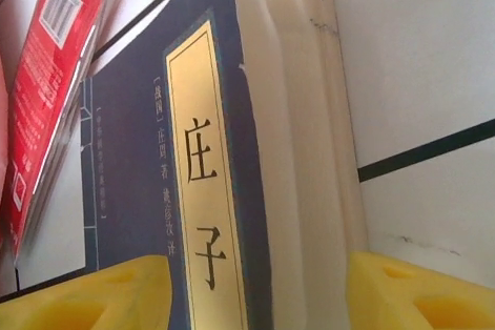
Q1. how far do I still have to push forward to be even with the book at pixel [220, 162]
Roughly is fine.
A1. about 0.02 m

